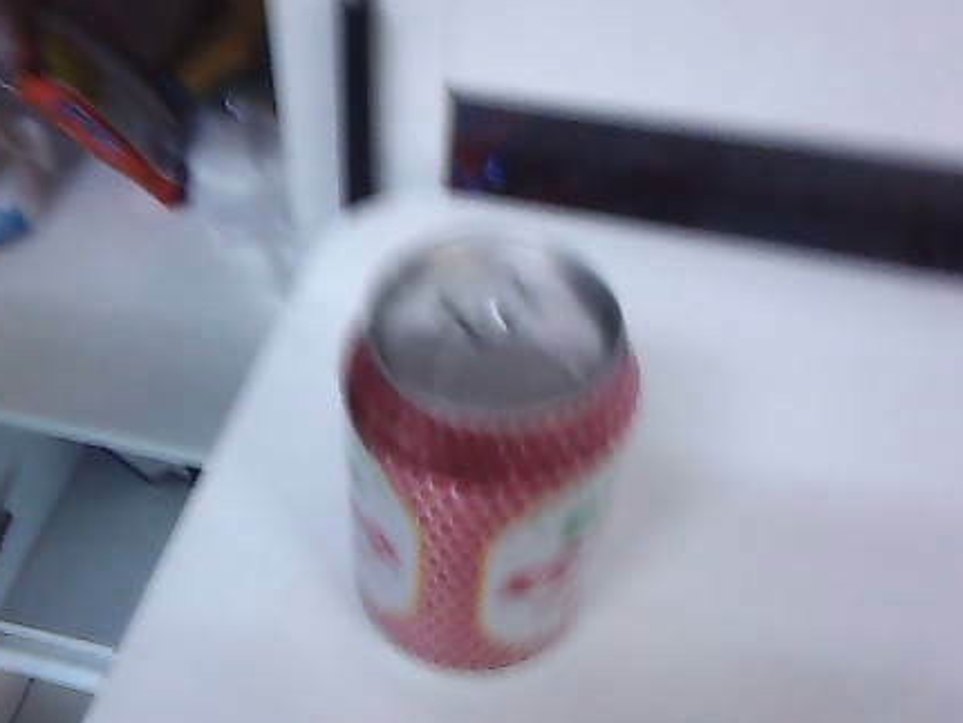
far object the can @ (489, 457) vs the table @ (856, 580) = the table
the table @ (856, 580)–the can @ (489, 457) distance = 6.2 in
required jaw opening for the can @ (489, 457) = 2.2 in
